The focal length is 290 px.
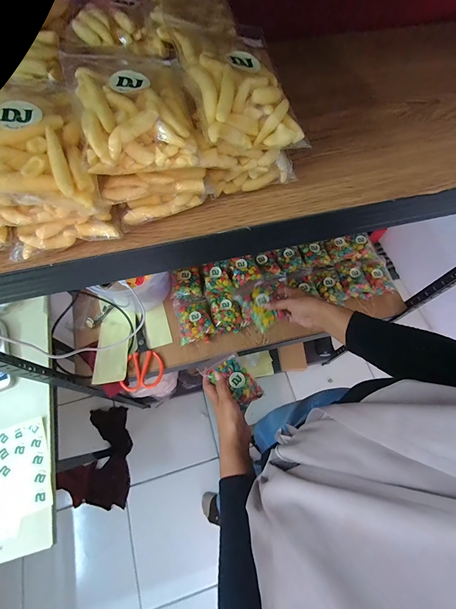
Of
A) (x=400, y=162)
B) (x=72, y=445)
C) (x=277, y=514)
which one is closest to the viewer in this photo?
(x=277, y=514)

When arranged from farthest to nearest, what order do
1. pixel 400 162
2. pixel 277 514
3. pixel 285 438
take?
pixel 285 438 → pixel 400 162 → pixel 277 514

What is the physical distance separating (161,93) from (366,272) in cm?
72.9

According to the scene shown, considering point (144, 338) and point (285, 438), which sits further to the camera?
point (144, 338)

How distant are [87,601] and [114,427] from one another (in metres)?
0.580

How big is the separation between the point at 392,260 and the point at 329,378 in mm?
749

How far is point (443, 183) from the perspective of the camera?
11.98 inches

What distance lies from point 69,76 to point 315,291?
664 millimetres

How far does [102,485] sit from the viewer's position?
1.171 meters

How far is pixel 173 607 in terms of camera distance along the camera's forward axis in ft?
3.547

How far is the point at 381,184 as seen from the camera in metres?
0.303

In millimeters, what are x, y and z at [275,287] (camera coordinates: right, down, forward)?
(126, -46, 764)

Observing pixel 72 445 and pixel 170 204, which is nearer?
pixel 170 204

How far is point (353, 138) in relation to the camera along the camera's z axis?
0.330 meters

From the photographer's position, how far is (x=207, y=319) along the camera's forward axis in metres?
0.735

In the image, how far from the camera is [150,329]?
30.33 inches

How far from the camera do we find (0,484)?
1.830ft

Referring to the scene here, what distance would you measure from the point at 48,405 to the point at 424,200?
2.440 ft

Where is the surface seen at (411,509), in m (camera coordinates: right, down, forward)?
(0.117, 0.131, 0.185)

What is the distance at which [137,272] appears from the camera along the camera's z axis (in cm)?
30.5

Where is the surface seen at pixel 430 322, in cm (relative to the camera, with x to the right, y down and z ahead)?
(89.8, 8.1, 128.8)

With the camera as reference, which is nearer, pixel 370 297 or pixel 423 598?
pixel 423 598

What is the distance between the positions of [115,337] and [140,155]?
2.028ft
